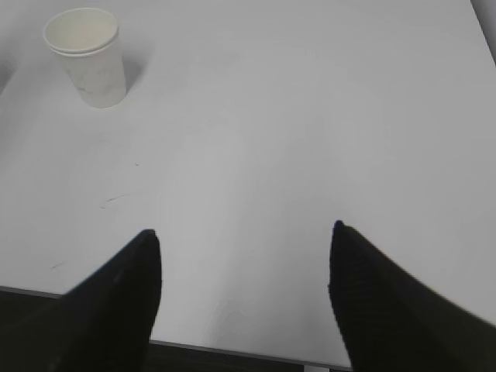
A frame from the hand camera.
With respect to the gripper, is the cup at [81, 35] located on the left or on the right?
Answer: left
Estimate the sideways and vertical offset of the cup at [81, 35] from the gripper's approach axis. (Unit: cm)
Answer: left 16.9 centimetres / up 3.7 centimetres
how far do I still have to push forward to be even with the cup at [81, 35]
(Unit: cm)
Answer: 34.0 centimetres
